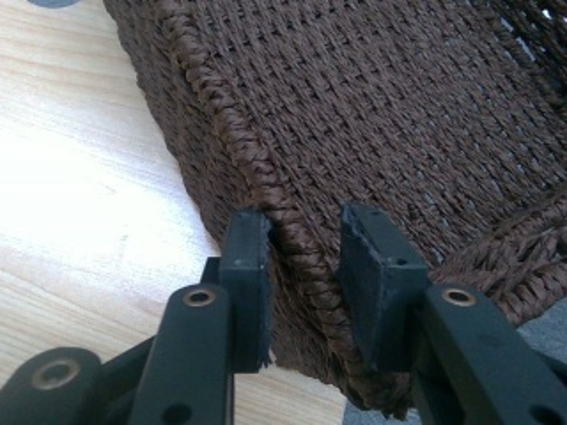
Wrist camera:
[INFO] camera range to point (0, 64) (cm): 23.1
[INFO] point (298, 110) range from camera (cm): 24.2
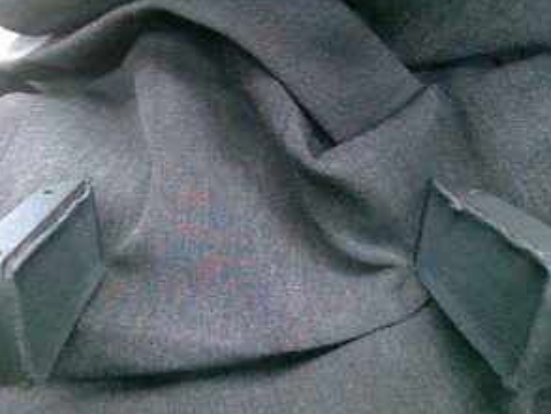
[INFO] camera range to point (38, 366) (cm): 7.3
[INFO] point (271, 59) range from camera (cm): 10.3
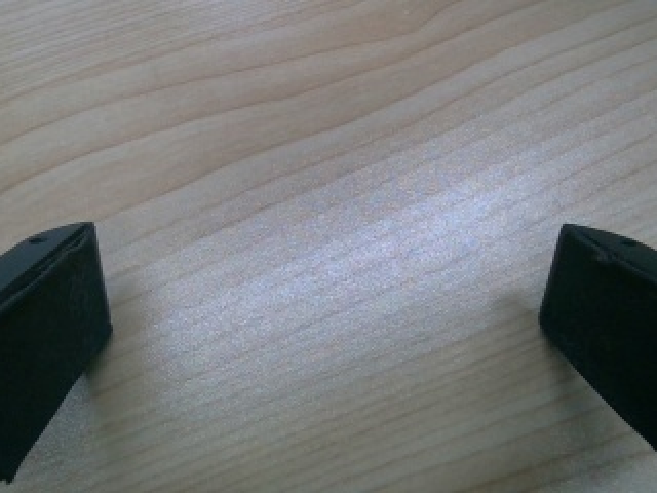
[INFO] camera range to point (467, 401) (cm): 9.4
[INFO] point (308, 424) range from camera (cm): 9.0
